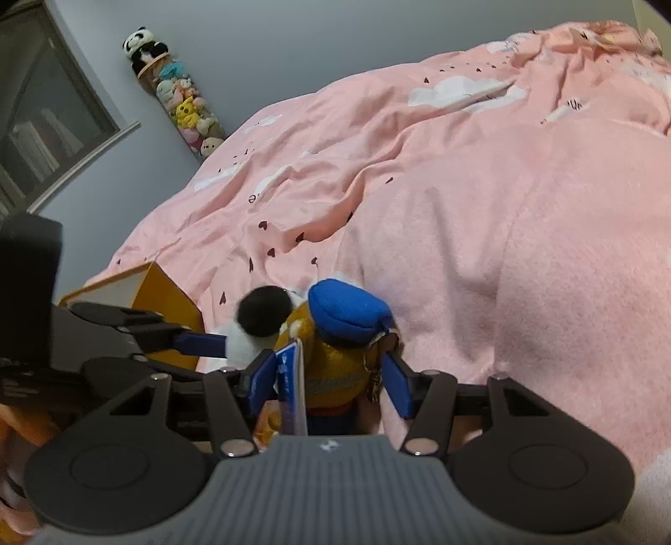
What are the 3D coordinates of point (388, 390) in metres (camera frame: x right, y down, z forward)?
(0.023, 0.043, 0.118)

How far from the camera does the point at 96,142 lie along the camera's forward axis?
4.535ft

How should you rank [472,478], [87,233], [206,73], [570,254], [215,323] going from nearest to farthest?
[472,478] < [570,254] < [215,323] < [87,233] < [206,73]

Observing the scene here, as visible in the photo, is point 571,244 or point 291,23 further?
point 291,23

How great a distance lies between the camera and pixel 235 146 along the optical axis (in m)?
0.878

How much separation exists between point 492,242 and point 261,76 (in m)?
2.010

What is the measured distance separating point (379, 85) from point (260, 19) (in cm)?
154.1

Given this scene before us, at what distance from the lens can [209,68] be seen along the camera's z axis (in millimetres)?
1586

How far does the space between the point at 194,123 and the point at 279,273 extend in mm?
1965

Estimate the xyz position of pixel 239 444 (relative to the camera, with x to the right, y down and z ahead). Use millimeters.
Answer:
(-19, 34, 57)

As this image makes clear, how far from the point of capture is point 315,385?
148 mm

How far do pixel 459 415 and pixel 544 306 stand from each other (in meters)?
0.042

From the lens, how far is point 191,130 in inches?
69.70

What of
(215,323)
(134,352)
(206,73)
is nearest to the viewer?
(134,352)

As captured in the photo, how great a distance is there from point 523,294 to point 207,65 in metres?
2.217

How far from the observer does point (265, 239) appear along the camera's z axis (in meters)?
0.337

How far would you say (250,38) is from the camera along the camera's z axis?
4.682 ft

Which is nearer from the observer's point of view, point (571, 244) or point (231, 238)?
point (571, 244)

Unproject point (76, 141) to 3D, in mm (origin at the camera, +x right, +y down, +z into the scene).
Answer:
(-1500, -836, 1275)

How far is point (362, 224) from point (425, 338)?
0.096 m

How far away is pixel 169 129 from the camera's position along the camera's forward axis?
1.751 metres

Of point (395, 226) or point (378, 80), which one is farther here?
point (378, 80)

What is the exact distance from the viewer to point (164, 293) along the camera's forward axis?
0.289 metres
